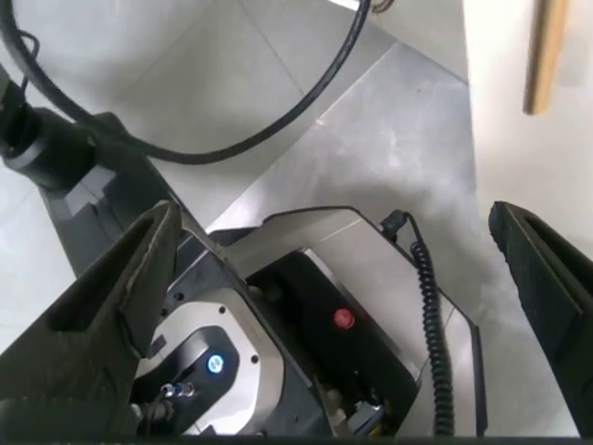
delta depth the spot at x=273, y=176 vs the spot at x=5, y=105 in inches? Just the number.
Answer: 21.2
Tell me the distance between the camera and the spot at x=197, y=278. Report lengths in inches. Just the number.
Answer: 22.6
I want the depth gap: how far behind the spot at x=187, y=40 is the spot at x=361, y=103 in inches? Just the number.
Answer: 9.9
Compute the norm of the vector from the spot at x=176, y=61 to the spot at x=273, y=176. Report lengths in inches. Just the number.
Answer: 15.0
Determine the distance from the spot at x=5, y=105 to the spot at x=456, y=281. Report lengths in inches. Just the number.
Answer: 29.1
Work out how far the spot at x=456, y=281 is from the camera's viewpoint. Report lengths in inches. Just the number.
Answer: 29.4
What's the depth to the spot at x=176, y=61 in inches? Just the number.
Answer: 28.2
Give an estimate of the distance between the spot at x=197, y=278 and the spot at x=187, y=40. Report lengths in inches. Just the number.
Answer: 16.3
